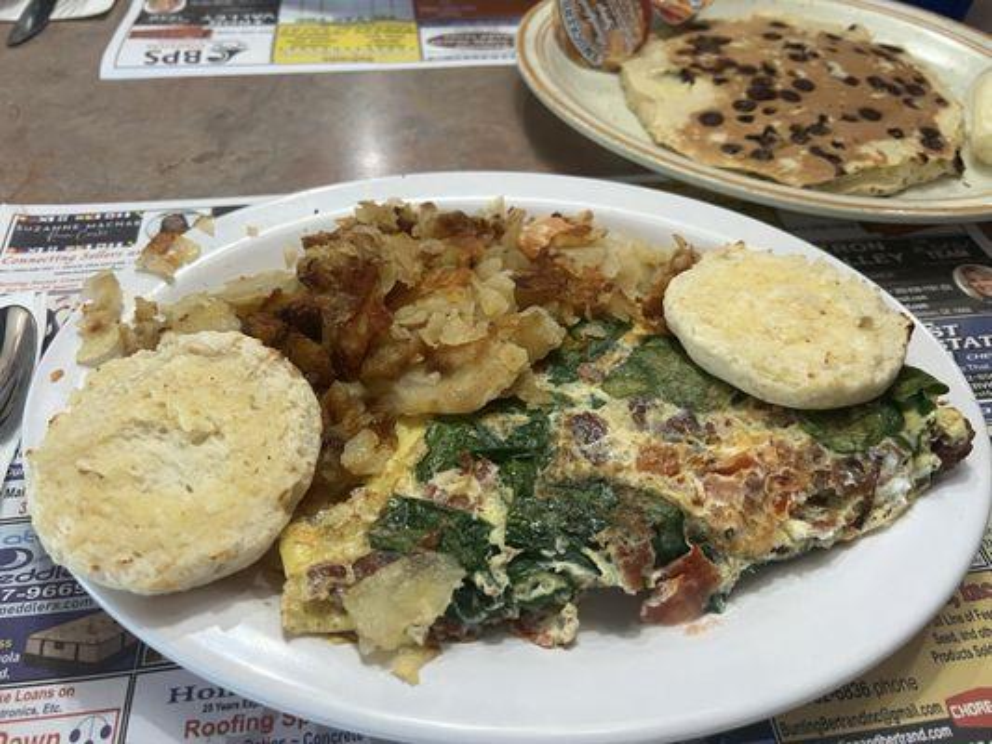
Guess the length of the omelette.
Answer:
19.5cm
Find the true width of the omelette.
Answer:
8.4cm
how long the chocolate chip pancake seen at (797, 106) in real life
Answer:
15.3cm
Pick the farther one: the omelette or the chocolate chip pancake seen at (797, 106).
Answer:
the chocolate chip pancake
